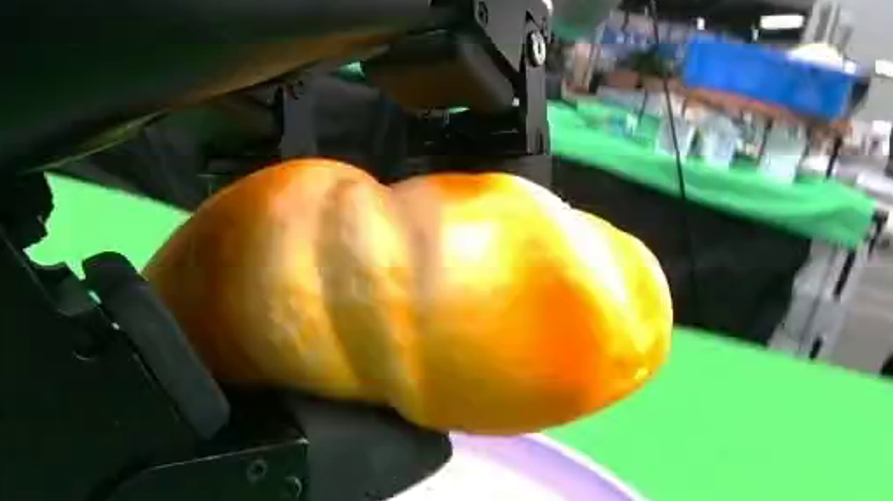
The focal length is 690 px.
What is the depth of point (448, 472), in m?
0.266
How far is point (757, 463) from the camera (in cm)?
34.2
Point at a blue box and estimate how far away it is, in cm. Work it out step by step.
Location: (743, 70)
Opposite edges: (685, 56), (849, 97)
Apparent size = sqrt((849 - 685)^2 + (97 - 56)^2) = 169 px
Physical size ≈ 23.4 cm
Depth = focal length * physical size / apparent size = 690 * 23.4 / 169 = 95.5 cm
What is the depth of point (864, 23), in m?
1.331
